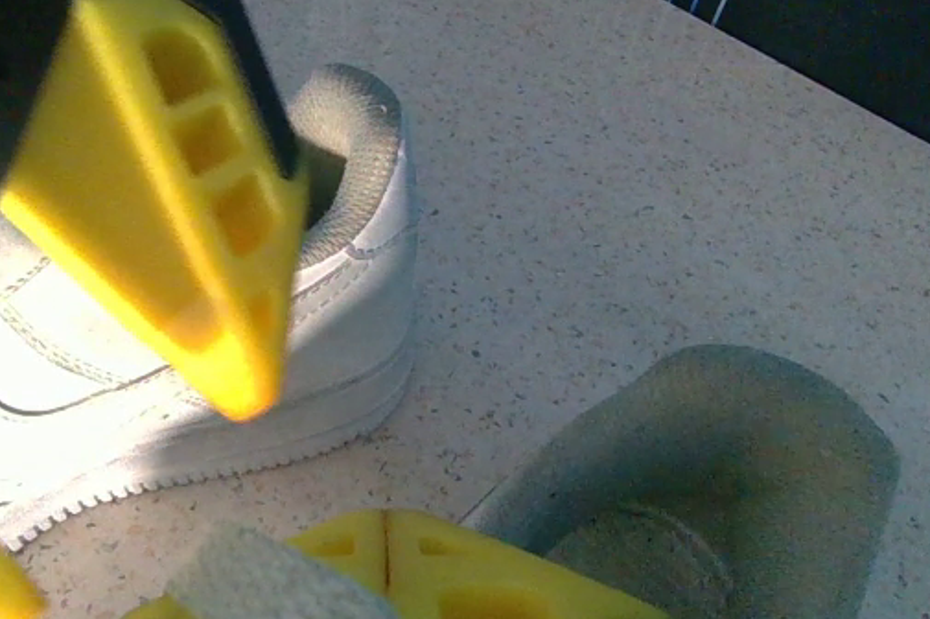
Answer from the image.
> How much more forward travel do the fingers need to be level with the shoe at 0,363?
approximately 7.4 cm
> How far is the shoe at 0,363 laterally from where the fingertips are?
9.0 cm left
